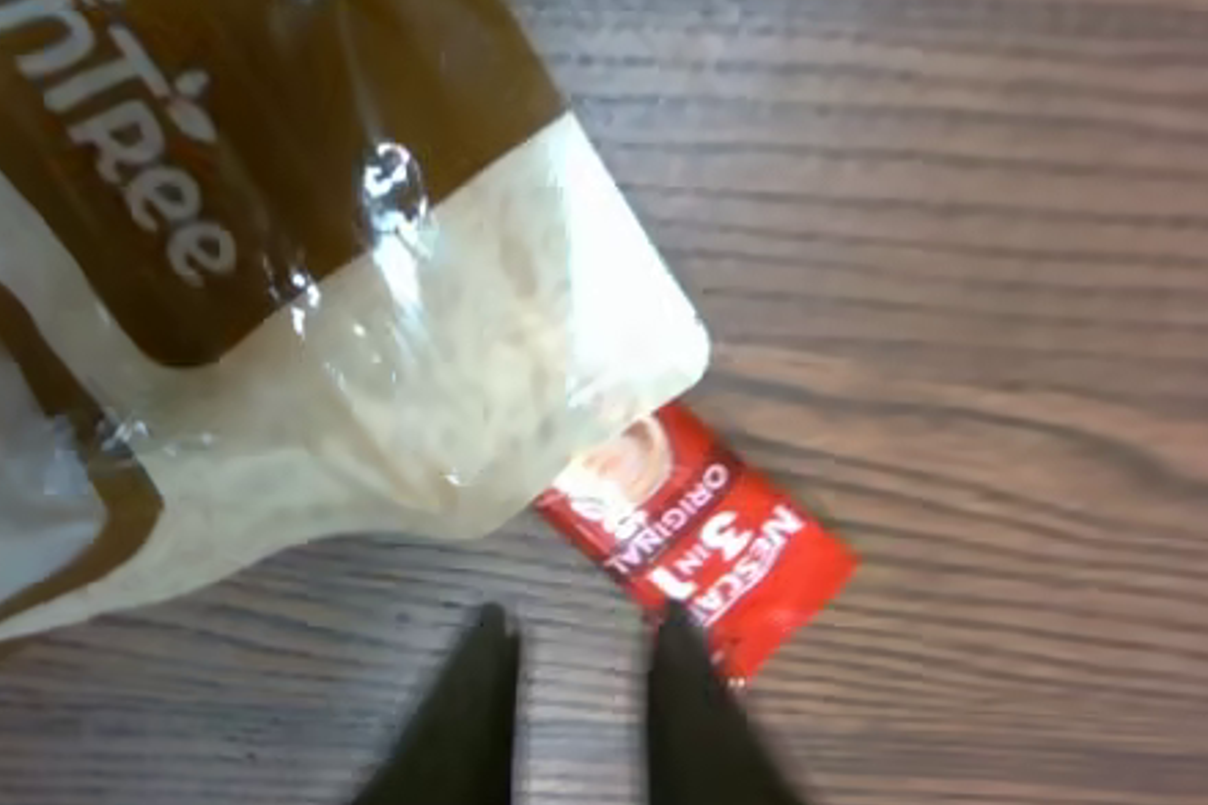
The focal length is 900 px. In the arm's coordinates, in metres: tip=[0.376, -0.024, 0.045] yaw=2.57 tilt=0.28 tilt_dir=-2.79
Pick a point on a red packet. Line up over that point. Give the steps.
Red packet: at (671, 512)
Where the gripper would land: (523, 498)
Offset right in the picture ≈ 0.024 m
Offset up in the picture ≈ -0.006 m
Picture right, in the arm's axes = (cos(yaw), sin(yaw)) = (cos(2.57), sin(2.57)) = (-0.841, 0.541)
Picture up, in the arm's axes = (-sin(yaw), cos(yaw)) = (-0.541, -0.841)
Move = offset right × picture right + offset up × picture up = 0.024 × (-0.841, 0.541) + (-0.006) × (-0.541, -0.841) = (-0.017, 0.018) m
Goal = tip + move = (0.376, -0.024) + (-0.017, 0.018) = (0.359, -0.006) m
Length of the move = √((-0.017)² + 0.018²) = 0.025 m
Lined up before moving (within 0.02 m)? 0.025 ≥ 0.02, so no
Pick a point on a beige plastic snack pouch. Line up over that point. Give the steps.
Beige plastic snack pouch: at (177, 256)
Where the gripper would land: (523, 498)
Offset right in the picture ≈ -0.045 m
Offset up in the picture ≈ 0.037 m
Picture right, in the arm's axes = (cos(yaw), sin(yaw)) = (cos(2.57), sin(2.57)) = (-0.841, 0.541)
Picture up, in the arm's axes = (-sin(yaw), cos(yaw)) = (-0.541, -0.841)
Move = offset right × picture right + offset up × picture up = -0.045 × (-0.841, 0.541) + 0.037 × (-0.541, -0.841) = (0.018, -0.055) m
Goal = tip + move = (0.376, -0.024) + (0.018, -0.055) = (0.394, -0.079) m
Length of the move = √(0.018² + (-0.055)²) = 0.058 m
Lined up before moving (within 0.02 m)? 0.058 ≥ 0.02, so no
